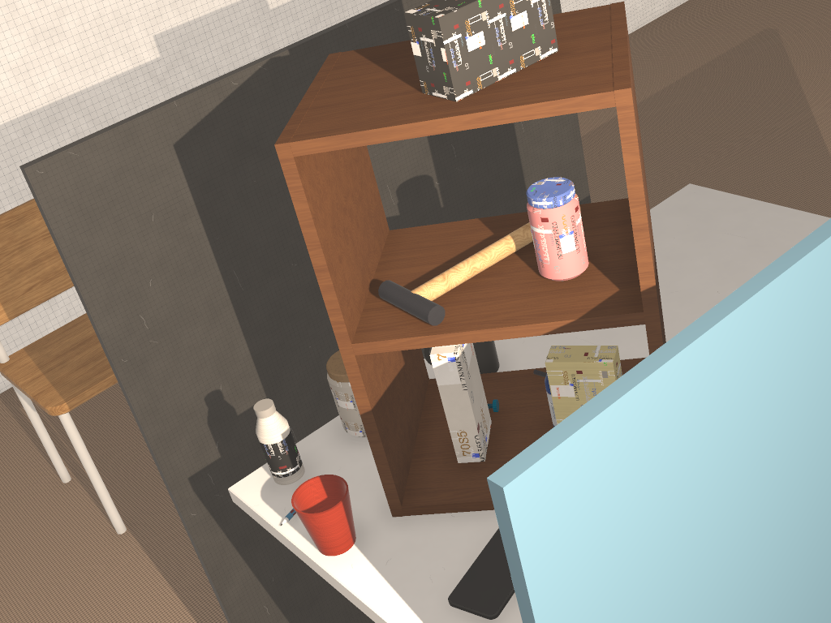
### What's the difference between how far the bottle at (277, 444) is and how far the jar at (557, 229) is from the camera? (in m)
~0.26 meters

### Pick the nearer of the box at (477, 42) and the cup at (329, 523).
the box

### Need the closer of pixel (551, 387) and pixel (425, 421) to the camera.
pixel (551, 387)

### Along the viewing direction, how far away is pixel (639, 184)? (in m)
~1.15 meters

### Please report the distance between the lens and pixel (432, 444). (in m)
~1.57 meters

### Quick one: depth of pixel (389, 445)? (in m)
~1.44 meters

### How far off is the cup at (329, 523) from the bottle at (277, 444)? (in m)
~0.20 meters

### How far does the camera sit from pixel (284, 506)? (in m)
~1.55 meters

